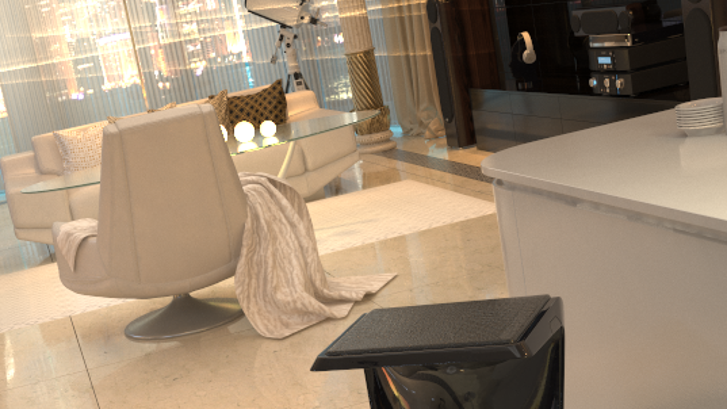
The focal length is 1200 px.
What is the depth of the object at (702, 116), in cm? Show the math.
Edges: (676, 116), (723, 116)
True span ≈ 9.8 cm
Apparent span = 723 - 676 = 47 px
Distance = focal length * true span / apparent span = 1200 * 9.8 / 47 = 250.2 cm
